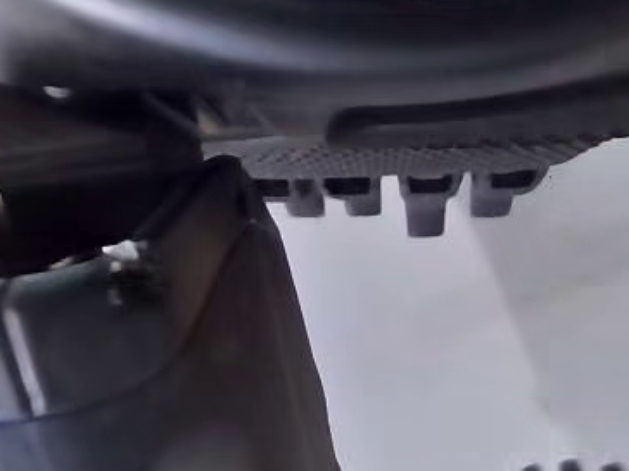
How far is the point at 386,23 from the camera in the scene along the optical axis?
2.06 inches

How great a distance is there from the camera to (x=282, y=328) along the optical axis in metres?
0.071

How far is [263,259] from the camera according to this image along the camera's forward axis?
2.79 inches

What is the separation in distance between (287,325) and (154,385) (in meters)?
0.025

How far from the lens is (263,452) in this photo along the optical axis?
64mm

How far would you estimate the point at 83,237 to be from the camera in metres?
0.063

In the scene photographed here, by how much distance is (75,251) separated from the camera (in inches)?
2.44

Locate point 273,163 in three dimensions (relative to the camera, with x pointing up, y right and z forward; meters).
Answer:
(0.011, -0.006, 0.082)

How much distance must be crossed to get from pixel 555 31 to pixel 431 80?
0.013m

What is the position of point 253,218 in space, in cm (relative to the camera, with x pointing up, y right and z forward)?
(0.2, -0.8, 7.2)

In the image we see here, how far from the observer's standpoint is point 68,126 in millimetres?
61

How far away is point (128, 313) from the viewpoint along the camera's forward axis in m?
0.051

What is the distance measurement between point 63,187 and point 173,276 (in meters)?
0.019

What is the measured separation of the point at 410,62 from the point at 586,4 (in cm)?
1.8

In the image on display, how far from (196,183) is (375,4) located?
0.028m

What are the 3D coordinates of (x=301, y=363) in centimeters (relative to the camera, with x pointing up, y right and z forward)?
(-1.9, -0.2, 7.8)

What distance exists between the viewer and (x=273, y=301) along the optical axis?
0.233ft

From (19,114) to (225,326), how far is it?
0.033 m
